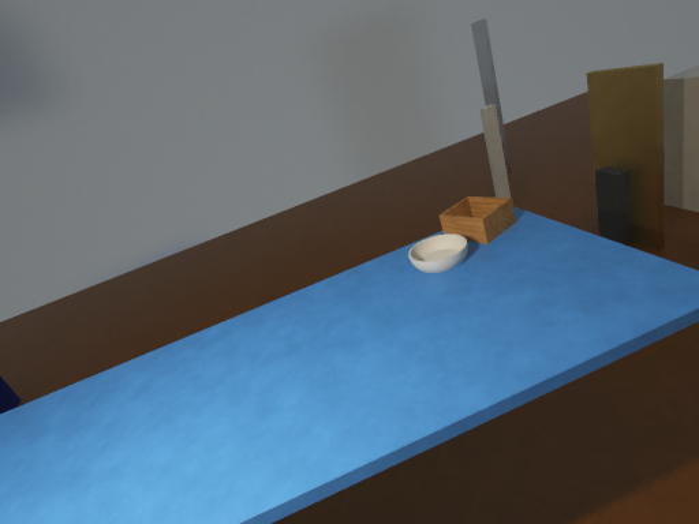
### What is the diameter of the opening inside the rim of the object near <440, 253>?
14 cm

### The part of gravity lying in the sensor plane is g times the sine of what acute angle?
67°

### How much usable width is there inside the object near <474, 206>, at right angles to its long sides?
11 cm

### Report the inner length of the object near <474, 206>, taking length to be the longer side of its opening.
13 cm

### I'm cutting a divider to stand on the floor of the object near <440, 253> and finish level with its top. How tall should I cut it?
4 cm

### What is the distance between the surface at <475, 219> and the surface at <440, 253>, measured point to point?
12 cm

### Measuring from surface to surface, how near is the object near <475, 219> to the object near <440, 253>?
4 cm

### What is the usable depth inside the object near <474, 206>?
6 cm

